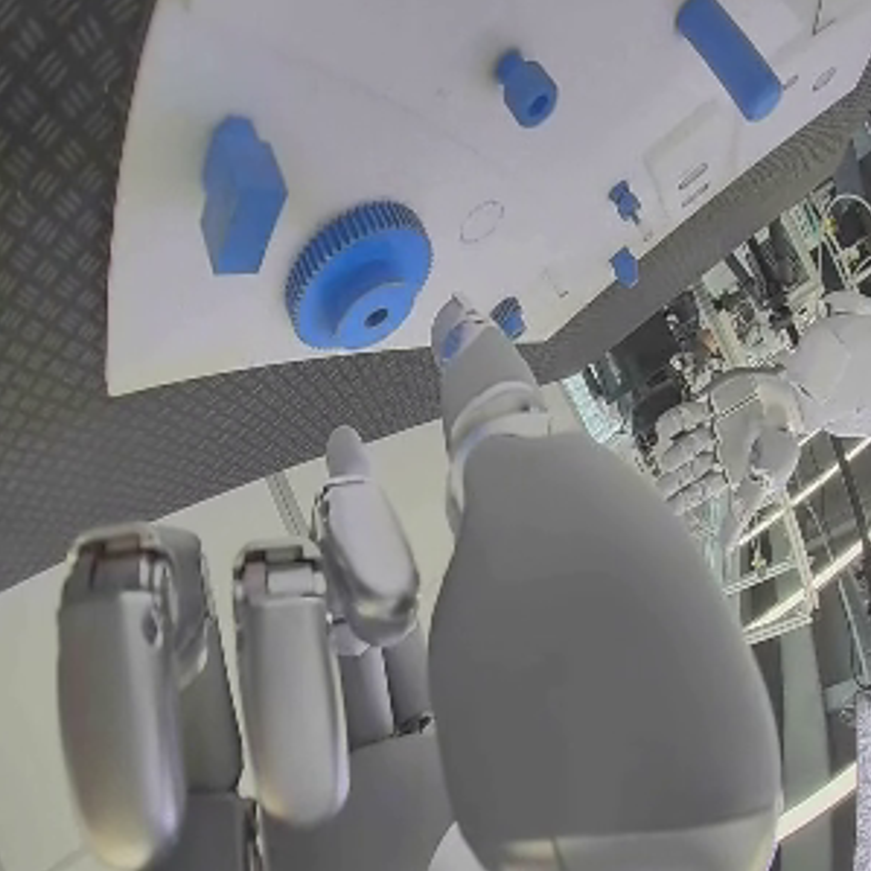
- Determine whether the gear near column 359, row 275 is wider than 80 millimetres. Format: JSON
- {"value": false}
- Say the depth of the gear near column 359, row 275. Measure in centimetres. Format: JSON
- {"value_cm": 12}
